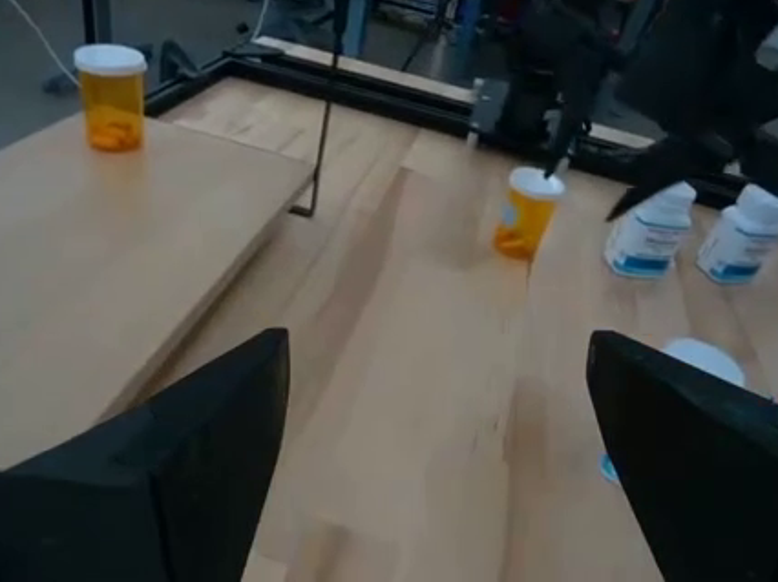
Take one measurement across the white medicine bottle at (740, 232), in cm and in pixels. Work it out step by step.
Real size ≈ 5.1 cm
Opposite edges: (719, 219), (770, 252)
Size in pixels = √((770 − 719)² + (252 − 219)²) = 61 px
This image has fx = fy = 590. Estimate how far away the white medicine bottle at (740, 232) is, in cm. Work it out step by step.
Distance from the camera = focal length × real size ÷ size in pixels = 590 × 5.1 ÷ 61 = 49.3 cm
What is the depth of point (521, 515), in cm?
30.5
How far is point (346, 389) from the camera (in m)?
0.35
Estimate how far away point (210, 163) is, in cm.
44.8
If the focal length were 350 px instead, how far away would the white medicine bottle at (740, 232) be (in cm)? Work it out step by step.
Distance from the camera = focal length × real size ÷ size in pixels = 350 × 5.1 ÷ 61 = 29.3 cm
